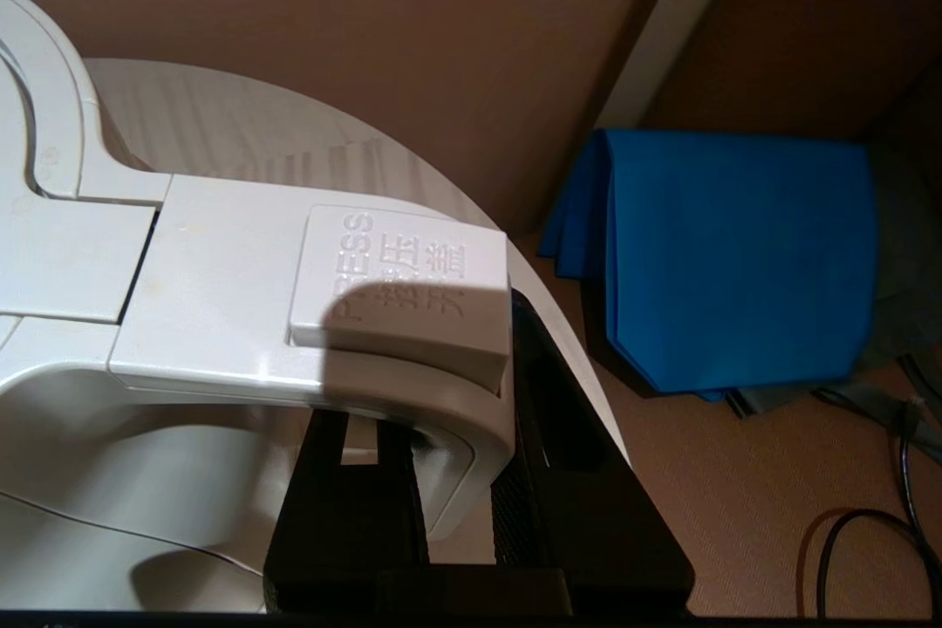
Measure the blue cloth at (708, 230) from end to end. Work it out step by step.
True size ≈ 22.4 cm
Endpoints: (700, 392), (714, 134)
Size in the image = √((714 − 700)² + (392 − 134)²) = 258 px
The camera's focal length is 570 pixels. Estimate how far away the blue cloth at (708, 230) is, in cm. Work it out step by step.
Depth = focal length × true size / size in the image = 570 × 22.4 / 258 = 49.5 cm
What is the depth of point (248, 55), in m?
0.389
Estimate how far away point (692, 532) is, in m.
0.479
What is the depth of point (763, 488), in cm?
49.5
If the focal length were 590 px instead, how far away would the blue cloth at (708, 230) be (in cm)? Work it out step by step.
Depth = focal length × true size / size in the image = 590 × 22.4 / 258 = 51.2 cm
